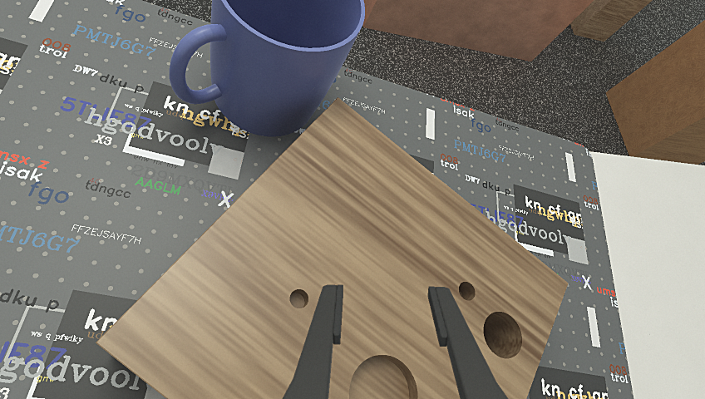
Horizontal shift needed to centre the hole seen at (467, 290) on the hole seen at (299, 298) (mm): 113 millimetres
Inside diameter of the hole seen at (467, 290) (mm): 13 millimetres
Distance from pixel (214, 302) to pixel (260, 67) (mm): 146 millimetres
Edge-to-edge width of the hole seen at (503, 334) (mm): 30 millimetres
